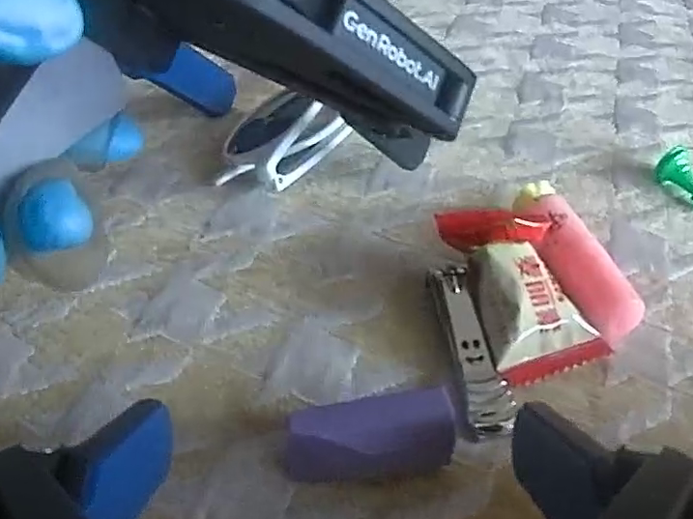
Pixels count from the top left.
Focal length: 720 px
Tracing a straight line with your finger from the pink tube toward the purple block seen at (390, 433), do you move left or right? Return JSON.
=> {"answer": "left"}
If the image were flipped top-to-bottom, would the purple block seen at (390, 433) lie to the left or right of the pink tube? Return JSON.
=> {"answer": "left"}
